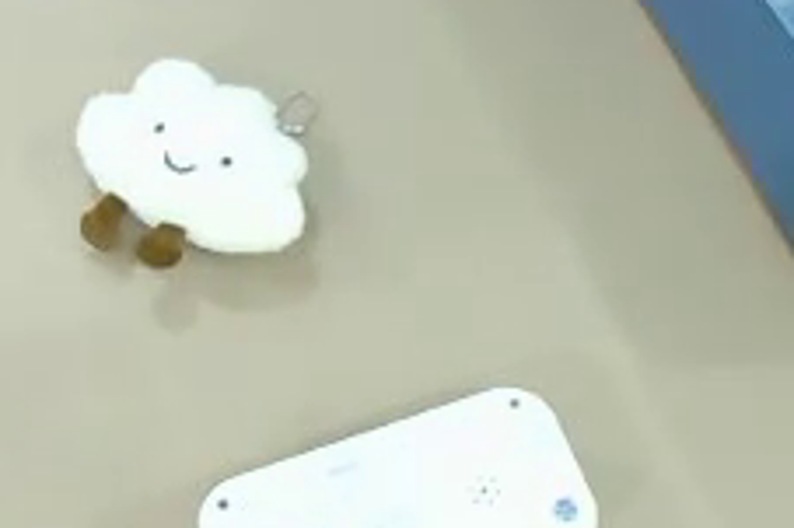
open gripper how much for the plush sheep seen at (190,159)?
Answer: Roughly 3.6 in
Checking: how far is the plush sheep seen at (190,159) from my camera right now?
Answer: Roughly 19.5 in
